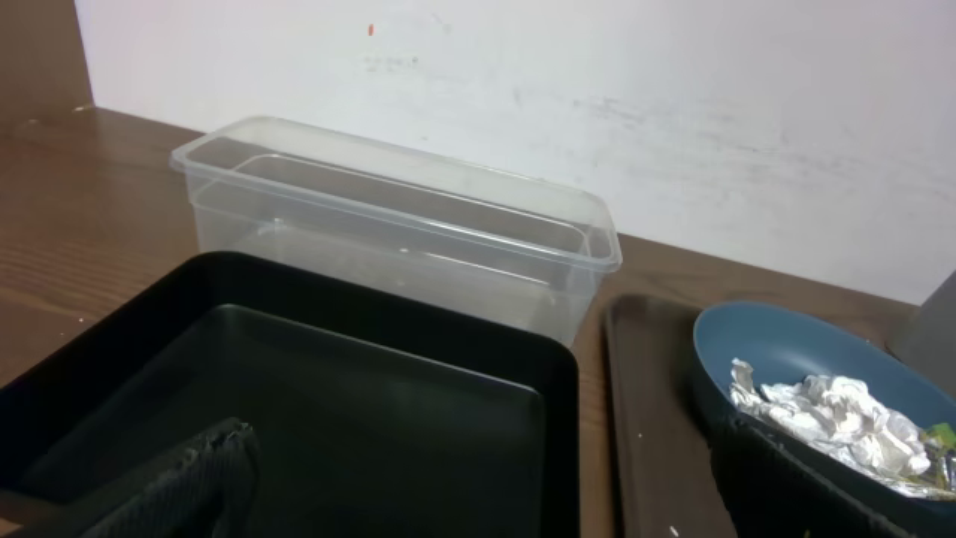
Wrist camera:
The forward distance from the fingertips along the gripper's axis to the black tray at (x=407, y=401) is 17 cm.
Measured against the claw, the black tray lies left.
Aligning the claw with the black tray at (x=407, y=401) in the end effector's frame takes 5 cm to the left and 14 cm down.
